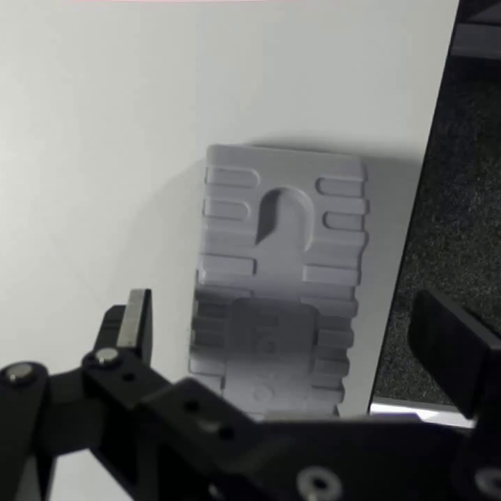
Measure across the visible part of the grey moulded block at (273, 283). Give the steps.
True size ≈ 5.6 cm
Endpoints: (196, 276), (354, 291)
Apparent size = √((354 - 196)² + (291 - 276)²) = 159 px
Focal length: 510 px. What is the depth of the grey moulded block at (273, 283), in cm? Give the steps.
Depth = focal length × true size / apparent size = 510 × 5.6 / 159 = 18.0 cm
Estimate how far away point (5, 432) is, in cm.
9.1
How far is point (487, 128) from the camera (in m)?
1.001
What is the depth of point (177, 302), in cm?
23.7
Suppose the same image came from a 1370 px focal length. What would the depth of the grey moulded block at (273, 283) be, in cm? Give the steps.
Depth = focal length × true size / apparent size = 1370 × 5.6 / 159 = 48.3 cm
